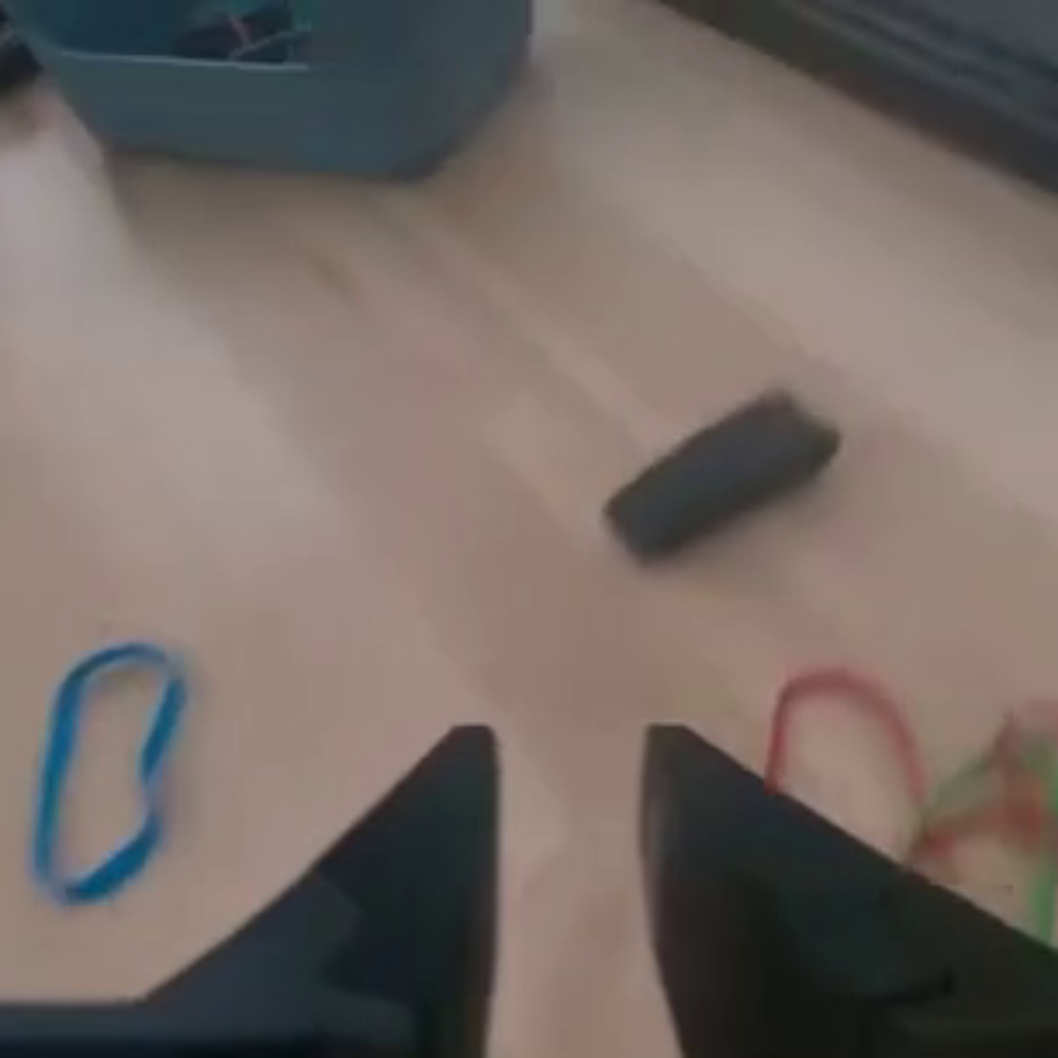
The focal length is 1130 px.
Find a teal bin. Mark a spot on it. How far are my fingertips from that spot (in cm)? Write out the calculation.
Where the fingertips would meet: pixel (566, 809), depth ≈ 10.9 cm
Teal bin: pixel (395, 81), depth ≈ 38.8 cm
Ahead = object depth - fingertip depth = 38.8 - 10.9 = 27.9 cm
Right of the fingertips ≈ -3.2 cm
Down from the fingertips ≈ -20.4 cm
Total distance = √(ahead² + right² + down²) = √(27.9² + (-3.2)² + (-20.4)²) = 34.7 cm
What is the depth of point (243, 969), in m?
0.063
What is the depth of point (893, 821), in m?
0.240
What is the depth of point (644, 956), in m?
0.233
